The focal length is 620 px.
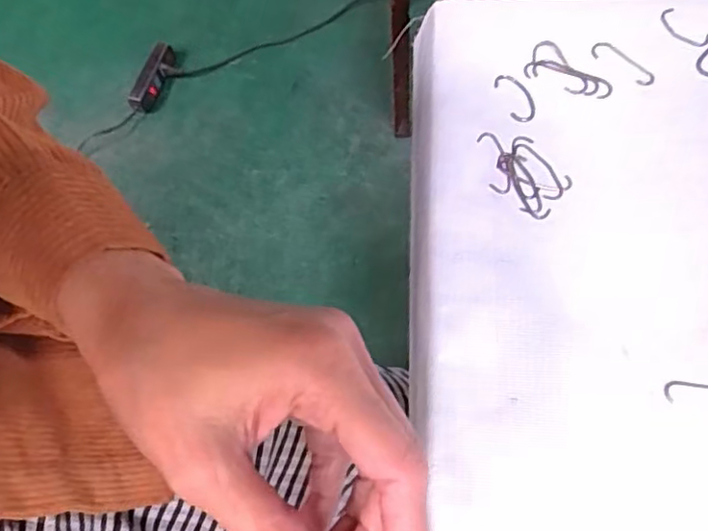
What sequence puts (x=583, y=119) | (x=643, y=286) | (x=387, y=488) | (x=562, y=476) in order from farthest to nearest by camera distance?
(x=583, y=119) > (x=643, y=286) > (x=562, y=476) > (x=387, y=488)

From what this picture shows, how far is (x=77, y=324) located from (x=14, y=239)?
40 mm

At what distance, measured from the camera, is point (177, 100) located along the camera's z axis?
146.1 cm

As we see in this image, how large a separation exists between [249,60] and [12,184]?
1.331m

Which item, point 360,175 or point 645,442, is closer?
point 645,442

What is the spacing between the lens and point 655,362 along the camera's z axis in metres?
0.303

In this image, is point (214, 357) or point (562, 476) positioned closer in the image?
point (214, 357)

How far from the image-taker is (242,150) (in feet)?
4.568

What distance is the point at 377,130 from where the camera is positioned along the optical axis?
136.2 cm

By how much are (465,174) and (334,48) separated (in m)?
1.238

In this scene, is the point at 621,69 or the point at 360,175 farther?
the point at 360,175

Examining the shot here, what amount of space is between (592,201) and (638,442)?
12.8cm

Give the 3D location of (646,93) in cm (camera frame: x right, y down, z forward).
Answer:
(17.5, -10.2, 37.3)

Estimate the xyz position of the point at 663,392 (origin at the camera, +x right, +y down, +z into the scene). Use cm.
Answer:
(14.7, 6.1, 29.8)

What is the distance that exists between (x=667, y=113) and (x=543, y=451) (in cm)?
21.2

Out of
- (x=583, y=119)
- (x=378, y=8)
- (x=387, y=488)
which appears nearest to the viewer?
(x=387, y=488)

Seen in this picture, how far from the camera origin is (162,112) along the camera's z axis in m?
1.441

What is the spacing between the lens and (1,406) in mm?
289

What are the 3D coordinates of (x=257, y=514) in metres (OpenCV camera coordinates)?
(-0.029, 0.074, 0.185)

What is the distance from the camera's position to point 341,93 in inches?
55.72

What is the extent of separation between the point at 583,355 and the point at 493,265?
0.063 meters

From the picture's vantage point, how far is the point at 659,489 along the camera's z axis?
0.282 m

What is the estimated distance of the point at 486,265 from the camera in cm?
32.8
